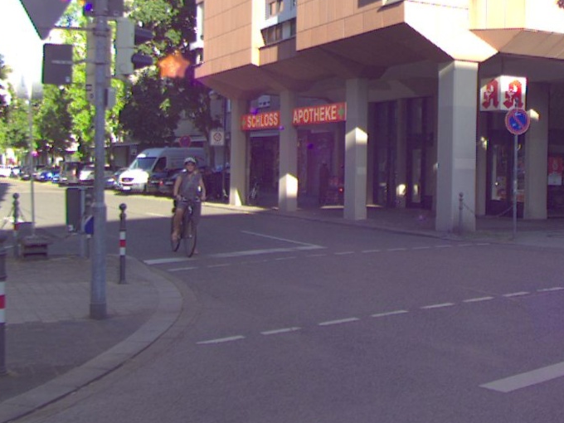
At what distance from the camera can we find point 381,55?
23.1 m

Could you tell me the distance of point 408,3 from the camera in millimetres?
19408

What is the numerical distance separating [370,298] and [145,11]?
3117 cm

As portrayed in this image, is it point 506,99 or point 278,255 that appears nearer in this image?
point 278,255

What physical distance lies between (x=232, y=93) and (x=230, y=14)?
4429 millimetres

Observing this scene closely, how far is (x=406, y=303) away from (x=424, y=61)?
56.5 ft

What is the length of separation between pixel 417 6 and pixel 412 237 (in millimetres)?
5459

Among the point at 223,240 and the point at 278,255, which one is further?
the point at 223,240

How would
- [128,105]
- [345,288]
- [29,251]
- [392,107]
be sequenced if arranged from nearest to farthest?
[345,288] < [29,251] < [392,107] < [128,105]

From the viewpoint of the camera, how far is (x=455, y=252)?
14.9m

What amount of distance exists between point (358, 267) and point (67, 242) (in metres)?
7.33

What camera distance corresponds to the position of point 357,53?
77.2ft

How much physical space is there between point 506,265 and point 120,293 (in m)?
5.97

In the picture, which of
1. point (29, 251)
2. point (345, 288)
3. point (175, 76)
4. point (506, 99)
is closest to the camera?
point (345, 288)

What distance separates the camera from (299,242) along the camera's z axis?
16787 millimetres

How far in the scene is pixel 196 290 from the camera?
10.7m

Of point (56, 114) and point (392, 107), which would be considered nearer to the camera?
point (392, 107)

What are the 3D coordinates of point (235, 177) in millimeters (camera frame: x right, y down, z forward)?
(-1785, -1356, 34057)

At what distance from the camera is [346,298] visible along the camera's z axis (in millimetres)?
9730

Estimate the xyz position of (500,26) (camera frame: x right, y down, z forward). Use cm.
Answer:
(548, -443, 2000)

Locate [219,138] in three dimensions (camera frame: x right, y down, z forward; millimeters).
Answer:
(-2621, -3084, 36092)

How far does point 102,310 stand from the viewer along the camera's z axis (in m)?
8.84

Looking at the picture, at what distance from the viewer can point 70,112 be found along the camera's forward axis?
2317 inches
